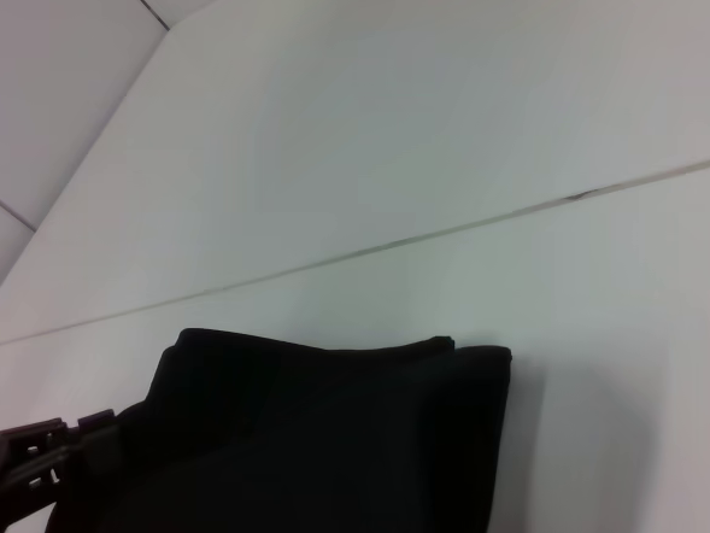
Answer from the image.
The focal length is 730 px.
the spot at pixel [610, 373] distance from lens: 29.5 centimeters
the spot at pixel [251, 34] camera depth: 85.0 centimeters
the spot at pixel [644, 183] depth from viewpoint: 34.7 centimeters
3D distance between the spot at pixel [540, 404] and the spot at pixel [251, 34]: 66.4 centimeters
depth to the spot at pixel [490, 195]: 41.2 centimeters
closest between the spot at pixel [540, 404] and the spot at pixel [533, 28]: The spot at pixel [540, 404]
